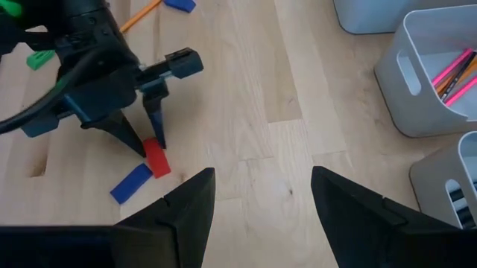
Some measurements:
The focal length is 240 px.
Q: Does the red eraser at (156, 158) lie within pixel columns width / 2 to width?
A: yes B: no
A: B
Q: After exchanging the two side halves of this picture, would the right half contain the red eraser at (156, 158)?
A: yes B: no
A: A
